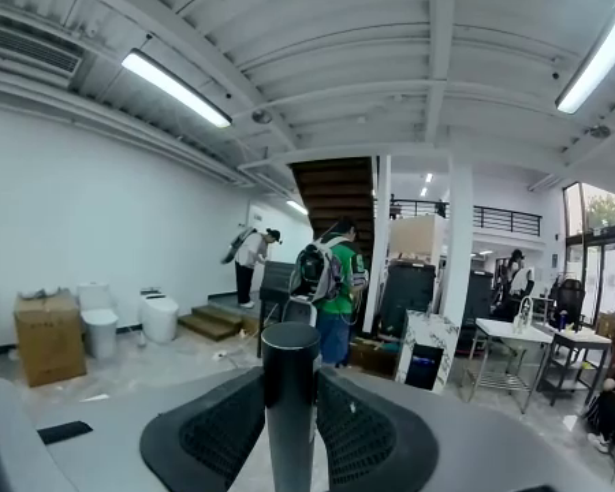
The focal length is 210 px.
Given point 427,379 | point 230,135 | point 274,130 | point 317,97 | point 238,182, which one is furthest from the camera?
point 238,182

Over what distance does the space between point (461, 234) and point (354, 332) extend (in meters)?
1.74

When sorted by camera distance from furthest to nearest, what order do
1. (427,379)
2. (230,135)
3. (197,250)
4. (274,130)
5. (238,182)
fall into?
(238,182) → (197,250) → (230,135) → (274,130) → (427,379)

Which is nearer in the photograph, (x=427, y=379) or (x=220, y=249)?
(x=427, y=379)

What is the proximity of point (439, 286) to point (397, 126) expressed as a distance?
202.7 centimetres

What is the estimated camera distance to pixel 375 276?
8.471 ft

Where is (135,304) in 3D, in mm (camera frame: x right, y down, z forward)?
(-2384, 760, 2241)

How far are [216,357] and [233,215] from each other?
9.490ft

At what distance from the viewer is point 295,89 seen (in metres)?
1.88

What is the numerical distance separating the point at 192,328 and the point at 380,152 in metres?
3.60

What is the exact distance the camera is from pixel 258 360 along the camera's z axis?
83.73 inches

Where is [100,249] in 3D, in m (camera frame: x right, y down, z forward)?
(-2.525, -0.030, 1.840)

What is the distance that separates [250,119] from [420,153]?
215.8 centimetres

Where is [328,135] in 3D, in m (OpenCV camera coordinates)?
(0.298, -1.499, 2.672)

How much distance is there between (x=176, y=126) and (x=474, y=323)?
4656 mm

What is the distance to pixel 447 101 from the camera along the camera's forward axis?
5.578 ft

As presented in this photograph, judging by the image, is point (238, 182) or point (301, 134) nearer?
point (301, 134)

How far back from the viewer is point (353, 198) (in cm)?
355.9

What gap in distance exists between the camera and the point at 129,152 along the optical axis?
6.931 ft

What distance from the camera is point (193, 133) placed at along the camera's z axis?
2.62 metres

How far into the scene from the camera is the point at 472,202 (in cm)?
196.5

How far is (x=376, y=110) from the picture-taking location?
6.855 ft
